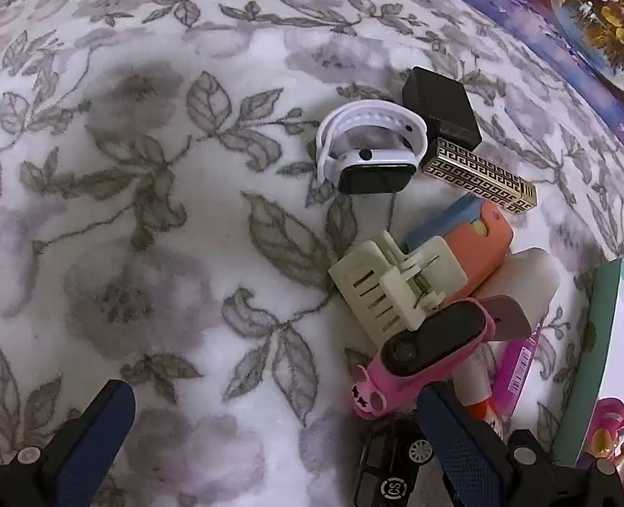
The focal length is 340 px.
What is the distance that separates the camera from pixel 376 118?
6.70 inches

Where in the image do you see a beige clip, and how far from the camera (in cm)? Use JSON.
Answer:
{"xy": [392, 288], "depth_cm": 11.2}

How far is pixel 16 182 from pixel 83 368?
0.115 meters

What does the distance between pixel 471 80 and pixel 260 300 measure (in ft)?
0.733

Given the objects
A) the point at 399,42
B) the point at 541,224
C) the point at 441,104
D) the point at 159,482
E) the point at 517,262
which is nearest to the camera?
the point at 159,482

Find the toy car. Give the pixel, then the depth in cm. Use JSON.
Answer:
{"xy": [386, 488], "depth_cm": 10.7}

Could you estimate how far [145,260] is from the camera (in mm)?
139

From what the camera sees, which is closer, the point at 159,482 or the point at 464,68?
the point at 159,482

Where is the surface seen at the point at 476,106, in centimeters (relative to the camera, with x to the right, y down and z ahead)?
(12.4, -11.0, 21.6)

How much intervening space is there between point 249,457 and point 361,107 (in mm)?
172

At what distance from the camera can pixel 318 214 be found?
163mm

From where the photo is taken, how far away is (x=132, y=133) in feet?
0.513

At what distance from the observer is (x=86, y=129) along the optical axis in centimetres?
15.2

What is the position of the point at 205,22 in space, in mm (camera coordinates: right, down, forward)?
(-68, -166, 193)

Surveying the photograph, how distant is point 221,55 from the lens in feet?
0.589

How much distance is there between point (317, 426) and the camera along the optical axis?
0.134 metres

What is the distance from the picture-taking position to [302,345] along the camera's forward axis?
0.143m

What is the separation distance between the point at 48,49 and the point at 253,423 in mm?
291

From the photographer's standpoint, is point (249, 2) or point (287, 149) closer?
point (287, 149)
